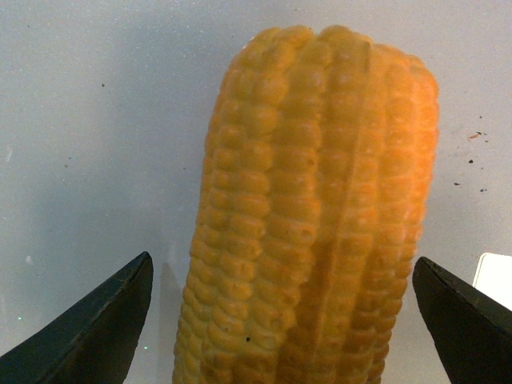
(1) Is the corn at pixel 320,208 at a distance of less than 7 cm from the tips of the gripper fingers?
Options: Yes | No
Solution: Yes
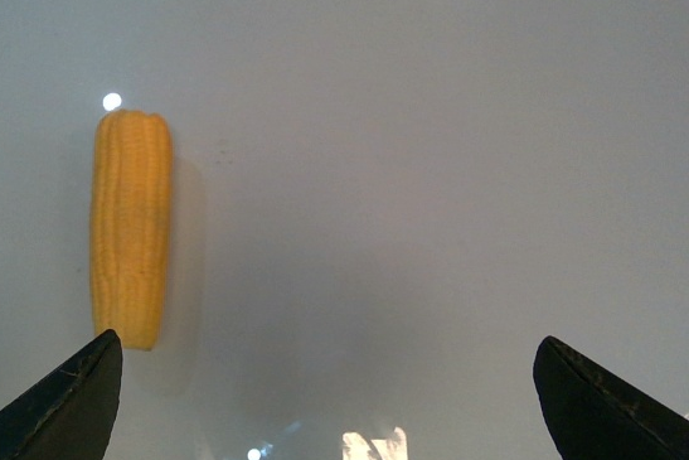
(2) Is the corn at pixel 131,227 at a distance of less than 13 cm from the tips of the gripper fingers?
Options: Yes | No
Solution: No
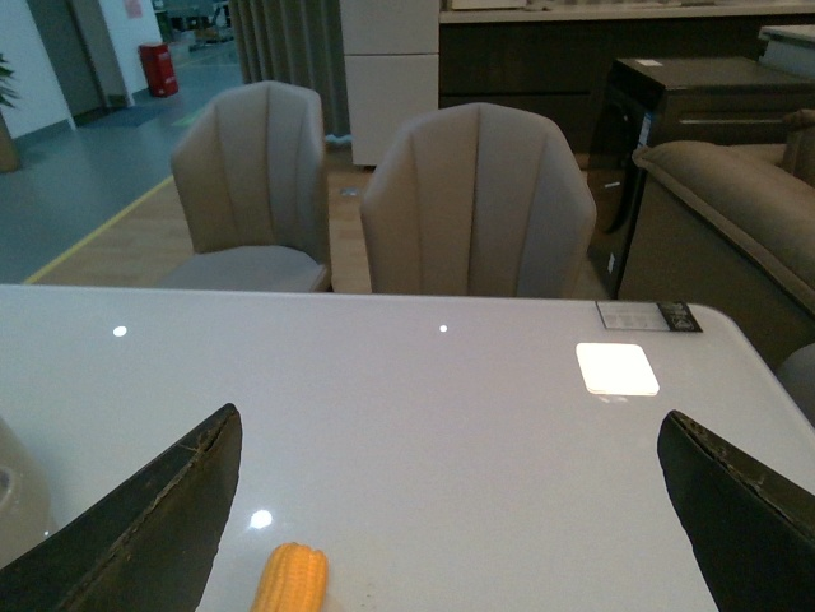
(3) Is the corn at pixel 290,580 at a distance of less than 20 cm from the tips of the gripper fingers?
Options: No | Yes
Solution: No
